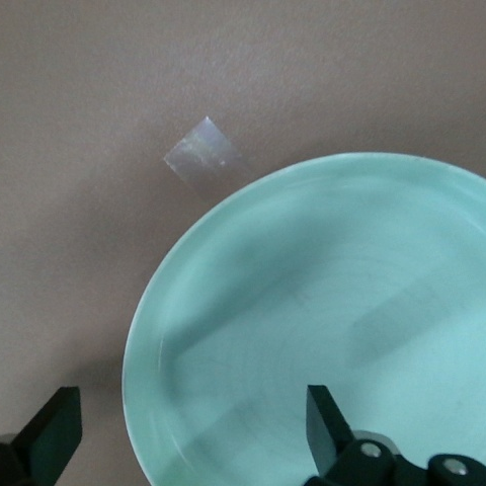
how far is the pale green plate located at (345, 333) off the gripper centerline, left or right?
61 millimeters to the right to line up with the pale green plate located at (345, 333).
